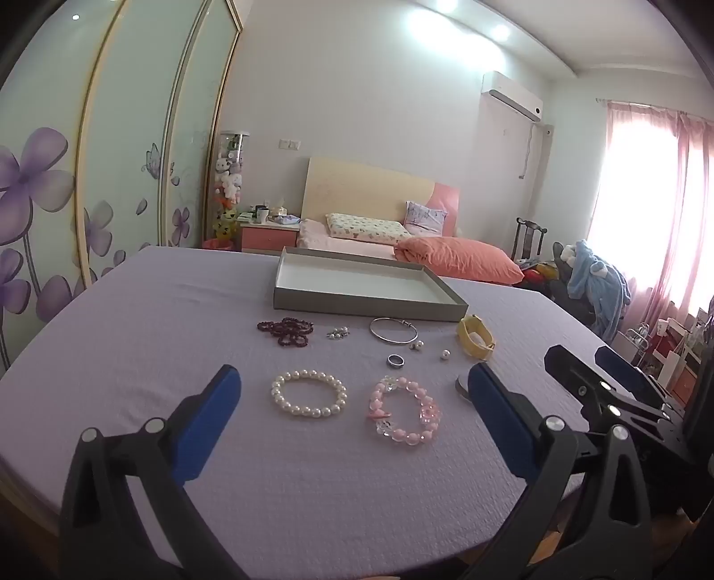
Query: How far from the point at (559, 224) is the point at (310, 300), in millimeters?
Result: ~3087 mm
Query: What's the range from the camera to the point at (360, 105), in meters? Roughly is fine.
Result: ~2.03 m
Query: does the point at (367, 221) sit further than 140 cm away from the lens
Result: Yep
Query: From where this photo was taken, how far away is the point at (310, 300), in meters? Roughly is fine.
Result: ~0.39 m
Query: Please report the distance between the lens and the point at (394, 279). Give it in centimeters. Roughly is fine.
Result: ~59 cm
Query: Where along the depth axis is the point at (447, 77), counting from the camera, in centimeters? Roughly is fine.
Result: ~201 cm
